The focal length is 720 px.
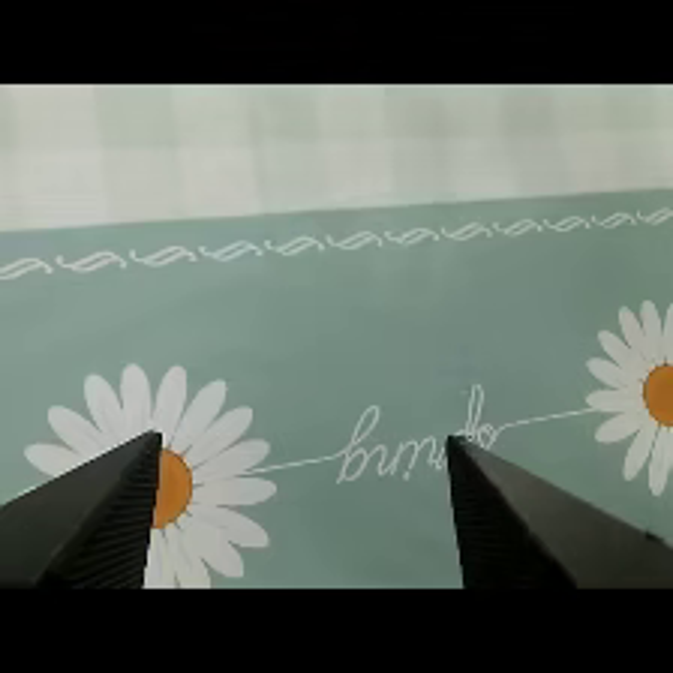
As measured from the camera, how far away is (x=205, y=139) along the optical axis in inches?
14.94

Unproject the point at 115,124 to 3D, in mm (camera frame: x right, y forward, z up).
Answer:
(-100, 366, 114)

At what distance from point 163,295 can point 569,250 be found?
0.813ft

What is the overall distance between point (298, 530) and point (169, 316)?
0.416 feet

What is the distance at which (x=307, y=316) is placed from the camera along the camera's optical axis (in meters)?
0.385

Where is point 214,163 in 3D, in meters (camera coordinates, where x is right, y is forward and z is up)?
(-0.052, 0.380, 0.097)

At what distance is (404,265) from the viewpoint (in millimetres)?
407

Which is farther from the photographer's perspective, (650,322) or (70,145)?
(650,322)

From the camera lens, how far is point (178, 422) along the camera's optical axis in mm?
357

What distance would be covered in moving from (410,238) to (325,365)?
90 mm

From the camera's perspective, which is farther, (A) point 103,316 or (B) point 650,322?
(B) point 650,322

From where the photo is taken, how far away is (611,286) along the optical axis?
448 millimetres

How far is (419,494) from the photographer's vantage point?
39.1 cm

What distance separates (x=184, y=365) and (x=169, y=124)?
126mm

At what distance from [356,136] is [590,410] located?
21.2 cm

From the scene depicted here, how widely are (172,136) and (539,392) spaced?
0.822ft

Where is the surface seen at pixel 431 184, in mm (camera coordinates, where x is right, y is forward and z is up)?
(68, 419, 95)

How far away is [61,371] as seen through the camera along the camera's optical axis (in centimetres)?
34.4

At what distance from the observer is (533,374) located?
0.423 meters

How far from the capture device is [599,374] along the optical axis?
17.20 inches
